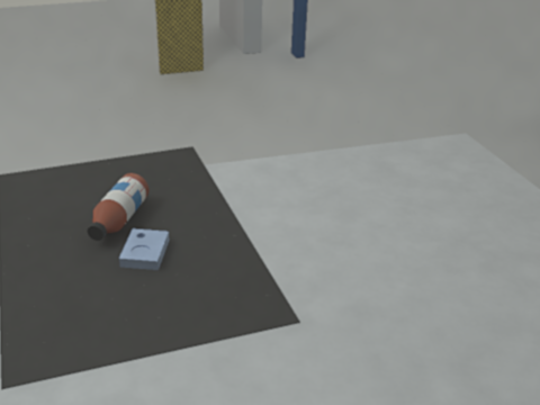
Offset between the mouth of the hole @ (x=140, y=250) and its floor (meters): 0.003
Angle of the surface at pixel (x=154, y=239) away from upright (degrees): 90
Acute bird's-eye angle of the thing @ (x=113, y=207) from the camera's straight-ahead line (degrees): 13
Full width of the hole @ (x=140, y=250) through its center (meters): 0.032
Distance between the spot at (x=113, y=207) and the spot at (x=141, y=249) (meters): 0.095
